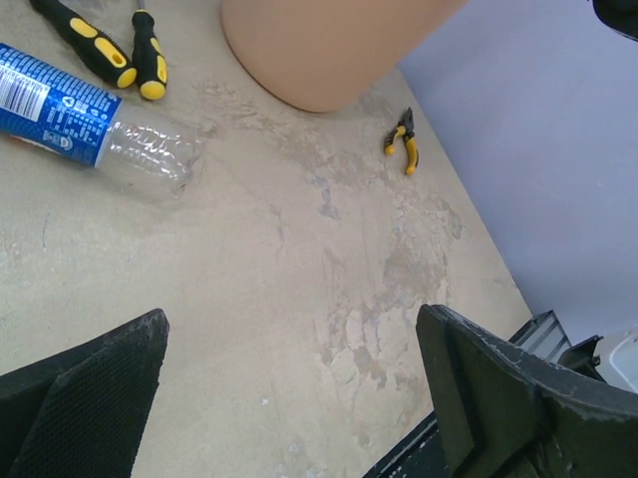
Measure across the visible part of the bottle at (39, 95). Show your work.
True size ≈ 5.2 cm
Edges: (20, 138), (52, 67)
Apparent size = √((52 − 20)² + (138 − 67)²) = 78 px
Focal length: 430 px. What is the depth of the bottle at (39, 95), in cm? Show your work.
Distance = focal length × true size / apparent size = 430 × 5.2 / 78 = 28.7 cm
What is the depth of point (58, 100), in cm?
28.0
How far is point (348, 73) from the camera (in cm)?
48.0
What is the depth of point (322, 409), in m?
0.374
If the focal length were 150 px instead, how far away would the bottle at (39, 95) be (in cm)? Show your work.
Distance = focal length × true size / apparent size = 150 × 5.2 / 78 = 10.0 cm
